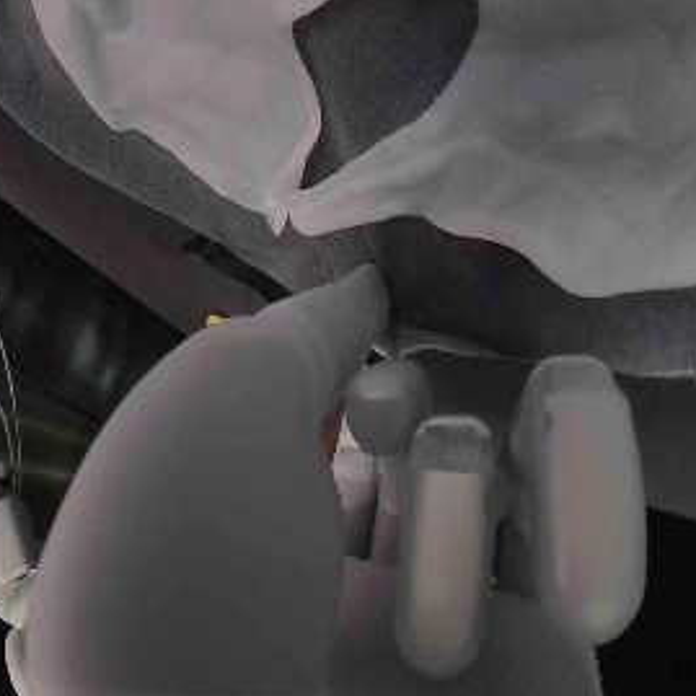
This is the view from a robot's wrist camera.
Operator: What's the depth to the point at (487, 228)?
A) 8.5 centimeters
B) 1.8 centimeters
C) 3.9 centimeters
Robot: A
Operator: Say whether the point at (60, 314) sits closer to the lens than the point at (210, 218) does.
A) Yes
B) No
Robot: B
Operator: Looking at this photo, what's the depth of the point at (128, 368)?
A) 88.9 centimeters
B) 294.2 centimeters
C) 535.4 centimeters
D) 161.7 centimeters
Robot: A
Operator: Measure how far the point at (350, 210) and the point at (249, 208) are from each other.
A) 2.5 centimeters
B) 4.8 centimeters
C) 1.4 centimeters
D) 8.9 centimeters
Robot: B
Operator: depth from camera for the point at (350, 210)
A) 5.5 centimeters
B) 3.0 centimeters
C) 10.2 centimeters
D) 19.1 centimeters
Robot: C
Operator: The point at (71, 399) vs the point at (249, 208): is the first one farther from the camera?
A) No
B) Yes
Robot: B
